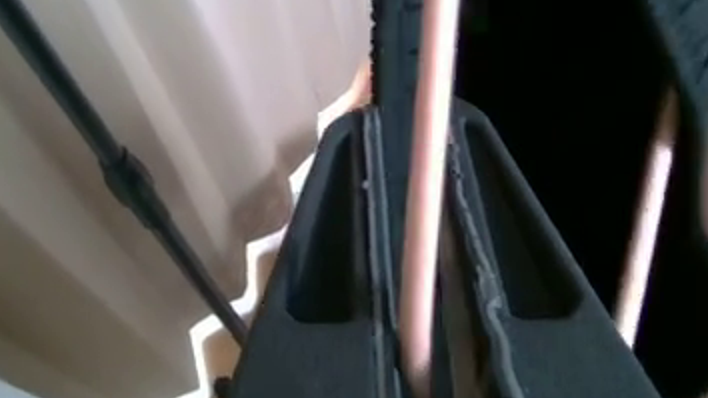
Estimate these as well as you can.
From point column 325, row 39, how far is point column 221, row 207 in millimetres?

roughly 474 millimetres

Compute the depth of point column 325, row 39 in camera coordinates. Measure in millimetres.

roughly 1446 millimetres

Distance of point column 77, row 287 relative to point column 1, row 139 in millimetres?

roughly 265 millimetres

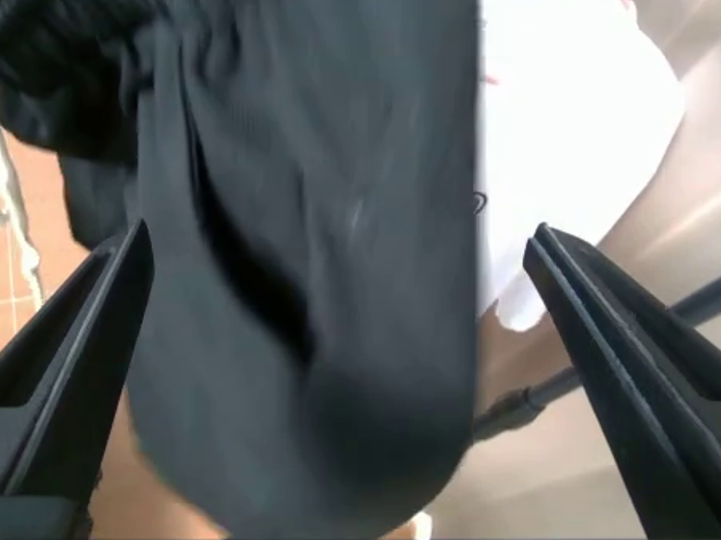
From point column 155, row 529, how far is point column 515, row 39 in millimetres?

roughly 1139 millimetres

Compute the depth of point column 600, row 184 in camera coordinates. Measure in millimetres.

roughly 628 millimetres

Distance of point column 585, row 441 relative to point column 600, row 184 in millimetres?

roughly 404 millimetres

